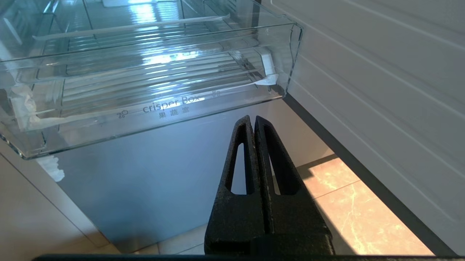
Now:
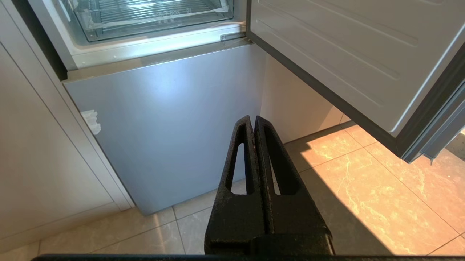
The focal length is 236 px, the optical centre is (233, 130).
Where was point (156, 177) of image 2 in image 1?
[137, 217]
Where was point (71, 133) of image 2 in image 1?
[30, 175]
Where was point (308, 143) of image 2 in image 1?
[310, 169]
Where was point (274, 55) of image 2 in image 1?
[285, 98]
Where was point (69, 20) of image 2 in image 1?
[16, 46]
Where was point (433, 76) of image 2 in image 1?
out of view
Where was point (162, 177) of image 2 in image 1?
[144, 217]
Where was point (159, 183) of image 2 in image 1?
[141, 223]
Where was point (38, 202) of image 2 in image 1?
out of view
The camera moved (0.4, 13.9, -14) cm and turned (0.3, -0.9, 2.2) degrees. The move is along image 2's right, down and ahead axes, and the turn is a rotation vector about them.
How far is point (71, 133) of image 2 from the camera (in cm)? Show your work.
Same point in image 1: (30, 175)
Lens distortion: small
Corrected for the turn = (30, 175) rotated by (-0.3, 0.9, -2.2) degrees = (38, 183)
Parallax in y = 183 - 133 = 50 px
Pixels from centre = 183 - 130 = 53 px
Depth = (focal length × move down - pixels from centre × move ahead) / parallax = (236 × 13.9 - 53 × (-14)) / 50 = (3280.4 - (-742)) / 50 = 4022.4 / 50 = 80.4 cm
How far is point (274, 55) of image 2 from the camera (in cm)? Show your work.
Same point in image 1: (285, 98)
Lens distortion: small
Corrected for the turn = (285, 98) rotated by (-0.3, 0.9, -2.2) degrees = (288, 97)
Parallax in y = 97 - 55 = 42 px
Pixels from centre = 97 - 130 = -33 px
Depth = (focal length × move down - pixels from centre × move ahead) / parallax = (236 × 13.9 - (-33) × (-14)) / 42 = (3280.4 - 462) / 42 = 2818.4 / 42 = 67.1 cm
